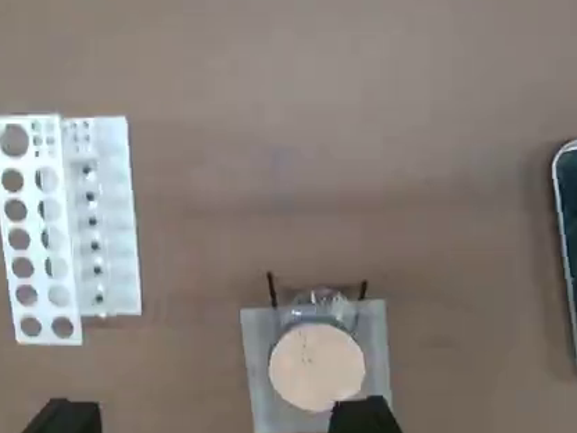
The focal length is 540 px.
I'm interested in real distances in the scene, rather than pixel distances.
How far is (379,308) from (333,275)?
0.111 meters

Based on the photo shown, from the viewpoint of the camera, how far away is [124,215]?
58.2cm

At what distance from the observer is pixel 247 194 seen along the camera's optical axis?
577 millimetres

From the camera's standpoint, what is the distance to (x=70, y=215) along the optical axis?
496mm

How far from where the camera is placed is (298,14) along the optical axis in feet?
1.793

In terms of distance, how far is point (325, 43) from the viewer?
550mm

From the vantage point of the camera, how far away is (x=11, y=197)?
0.489 meters

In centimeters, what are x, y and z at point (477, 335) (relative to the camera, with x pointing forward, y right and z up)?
(58.9, 20.4, -12.9)

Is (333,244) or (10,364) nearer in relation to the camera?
(333,244)

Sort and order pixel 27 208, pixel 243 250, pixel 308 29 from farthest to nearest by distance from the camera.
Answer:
pixel 243 250 → pixel 308 29 → pixel 27 208

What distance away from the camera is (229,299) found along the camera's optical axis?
596 mm

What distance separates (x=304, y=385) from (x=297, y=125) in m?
0.260

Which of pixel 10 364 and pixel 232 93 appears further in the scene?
pixel 10 364

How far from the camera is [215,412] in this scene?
2.029 ft

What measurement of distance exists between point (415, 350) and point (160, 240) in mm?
307

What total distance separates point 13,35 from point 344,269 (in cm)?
43.6

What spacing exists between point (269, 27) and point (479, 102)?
22.3 centimetres

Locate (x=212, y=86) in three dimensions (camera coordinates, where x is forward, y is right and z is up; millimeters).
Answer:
(561, -79, 135)

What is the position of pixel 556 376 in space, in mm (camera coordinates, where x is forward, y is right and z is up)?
(592, 291, -175)

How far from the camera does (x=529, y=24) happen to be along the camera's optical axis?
53.8 centimetres

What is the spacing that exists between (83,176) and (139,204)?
0.220 feet

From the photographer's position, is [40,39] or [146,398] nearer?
[40,39]

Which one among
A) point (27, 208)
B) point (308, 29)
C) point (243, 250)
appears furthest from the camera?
point (243, 250)
